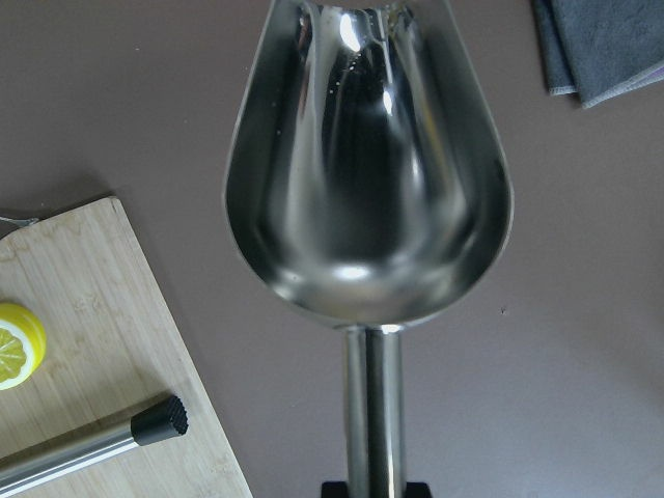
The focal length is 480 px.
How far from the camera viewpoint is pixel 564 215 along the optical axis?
1.370 ft

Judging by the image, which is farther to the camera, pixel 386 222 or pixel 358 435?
pixel 386 222

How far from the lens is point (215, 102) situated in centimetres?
37.8

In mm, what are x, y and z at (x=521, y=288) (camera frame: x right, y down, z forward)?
(167, 37, 425)

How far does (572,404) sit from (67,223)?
0.47m

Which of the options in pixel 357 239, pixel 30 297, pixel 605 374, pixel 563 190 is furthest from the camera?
pixel 605 374

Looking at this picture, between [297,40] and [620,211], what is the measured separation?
372mm

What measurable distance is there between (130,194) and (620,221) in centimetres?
41.9

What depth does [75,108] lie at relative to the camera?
370 millimetres

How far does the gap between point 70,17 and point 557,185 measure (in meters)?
0.41

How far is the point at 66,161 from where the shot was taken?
1.232ft

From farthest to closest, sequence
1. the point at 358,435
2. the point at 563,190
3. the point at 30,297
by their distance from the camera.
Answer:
the point at 563,190 > the point at 30,297 > the point at 358,435

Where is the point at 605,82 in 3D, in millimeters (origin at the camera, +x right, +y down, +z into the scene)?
(223, -135, 392)

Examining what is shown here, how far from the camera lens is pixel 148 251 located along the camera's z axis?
0.39 meters

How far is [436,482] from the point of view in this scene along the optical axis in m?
0.45

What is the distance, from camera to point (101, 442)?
14.76 inches

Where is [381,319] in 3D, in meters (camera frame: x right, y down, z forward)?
(0.013, 0.020, 0.134)

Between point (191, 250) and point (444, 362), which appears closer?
point (191, 250)

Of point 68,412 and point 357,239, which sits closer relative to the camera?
point 357,239

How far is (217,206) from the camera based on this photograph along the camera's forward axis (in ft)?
1.28

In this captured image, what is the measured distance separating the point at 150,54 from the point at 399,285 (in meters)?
0.32

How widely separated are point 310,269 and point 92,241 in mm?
291

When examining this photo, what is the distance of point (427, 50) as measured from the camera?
0.17m
